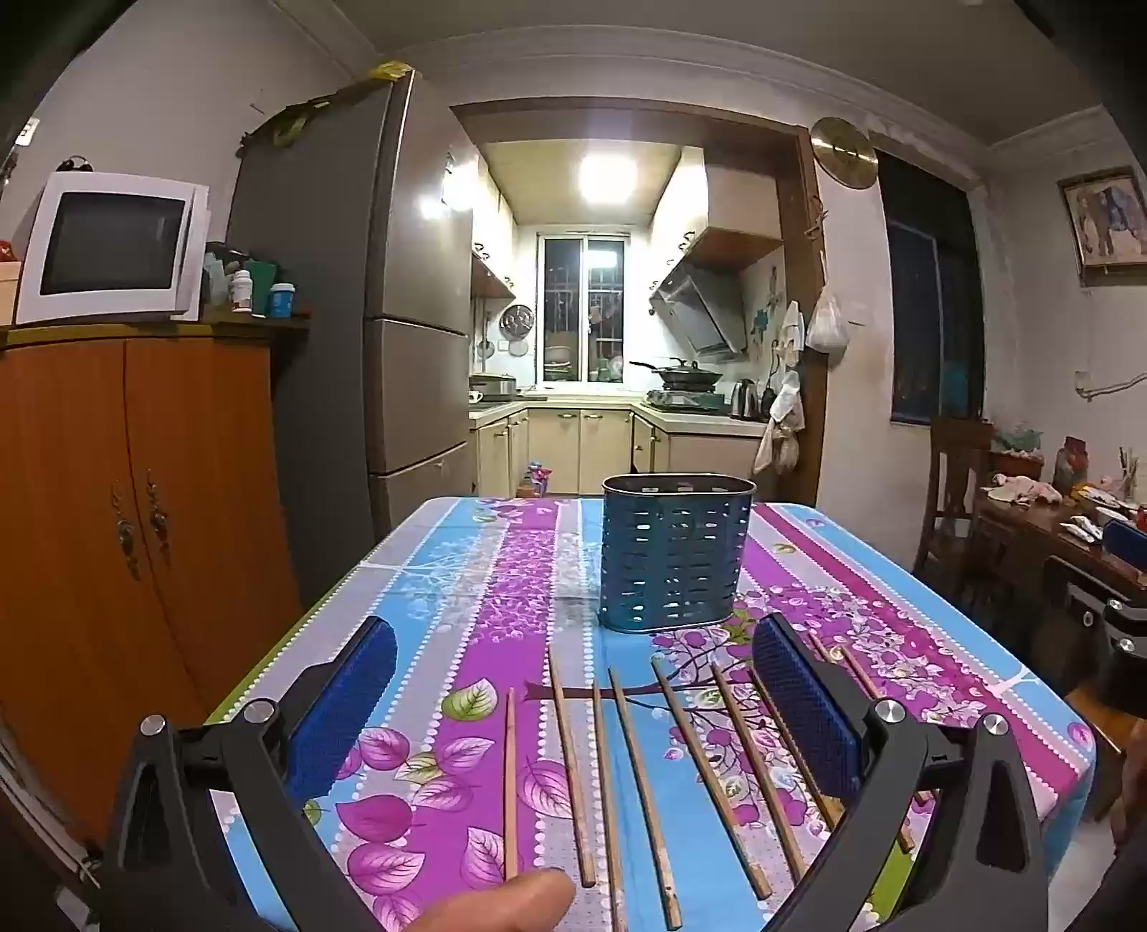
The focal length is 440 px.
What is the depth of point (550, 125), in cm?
137.4
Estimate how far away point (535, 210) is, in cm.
299.6
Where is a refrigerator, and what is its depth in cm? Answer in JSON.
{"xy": [348, 208], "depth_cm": 78.9}
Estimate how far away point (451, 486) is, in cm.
129.6
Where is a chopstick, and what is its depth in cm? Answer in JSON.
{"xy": [722, 807], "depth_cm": 20.5}
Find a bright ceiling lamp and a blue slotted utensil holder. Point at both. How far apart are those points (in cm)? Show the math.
Bright ceiling lamp: at (607, 179), depth: about 241.2 cm
Blue slotted utensil holder: at (674, 532), depth: about 38.9 cm
Offset across the image: about 209.8 cm
Depth offset = 241.2 - 38.9 = 202.3 cm
Total distance = sqrt(offset across the image^2 + depth offset^2) = sqrt(209.8^2 + 202.3^2) = 291.4 cm
